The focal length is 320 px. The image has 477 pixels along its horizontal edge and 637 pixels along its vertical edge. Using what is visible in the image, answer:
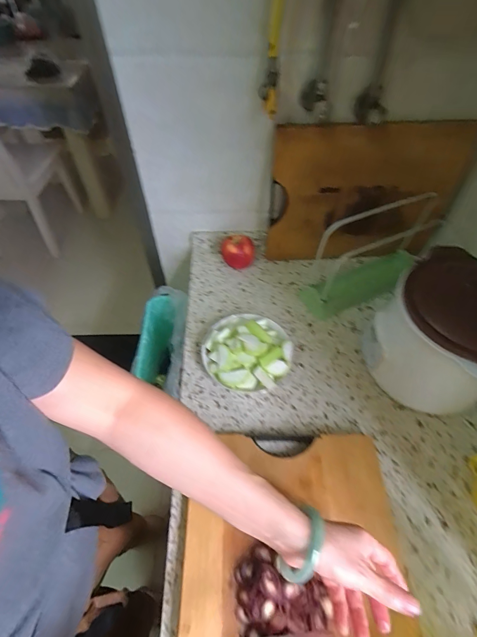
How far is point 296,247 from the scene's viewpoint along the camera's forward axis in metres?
0.807

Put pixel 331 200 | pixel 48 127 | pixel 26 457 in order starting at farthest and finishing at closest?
pixel 48 127 > pixel 331 200 > pixel 26 457

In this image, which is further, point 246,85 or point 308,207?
point 308,207

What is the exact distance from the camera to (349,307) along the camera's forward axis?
708 millimetres

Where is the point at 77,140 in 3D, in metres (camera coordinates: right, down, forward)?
(-0.834, -0.923, 1.682)

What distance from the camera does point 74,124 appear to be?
163.1 centimetres

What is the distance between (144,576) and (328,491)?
0.882m

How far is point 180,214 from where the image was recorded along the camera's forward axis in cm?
76.8

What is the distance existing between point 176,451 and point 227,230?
1.913ft

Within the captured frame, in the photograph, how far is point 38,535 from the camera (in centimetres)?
29.5

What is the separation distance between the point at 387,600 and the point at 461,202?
2.158 ft

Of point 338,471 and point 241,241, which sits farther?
point 241,241

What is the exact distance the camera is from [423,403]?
540 mm

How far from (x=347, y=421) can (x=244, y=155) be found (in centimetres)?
54.6

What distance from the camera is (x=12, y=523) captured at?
266 mm

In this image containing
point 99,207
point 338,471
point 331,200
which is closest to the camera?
point 338,471

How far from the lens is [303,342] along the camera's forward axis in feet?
2.163

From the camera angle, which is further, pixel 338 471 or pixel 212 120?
pixel 212 120

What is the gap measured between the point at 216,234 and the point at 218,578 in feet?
2.166

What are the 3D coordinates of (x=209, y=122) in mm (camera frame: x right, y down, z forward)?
(-55, -376, 625)

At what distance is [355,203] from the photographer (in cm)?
69.4

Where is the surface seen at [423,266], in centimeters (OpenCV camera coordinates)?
(29.2, -8.2, 51.2)

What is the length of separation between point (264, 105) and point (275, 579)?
2.272 feet
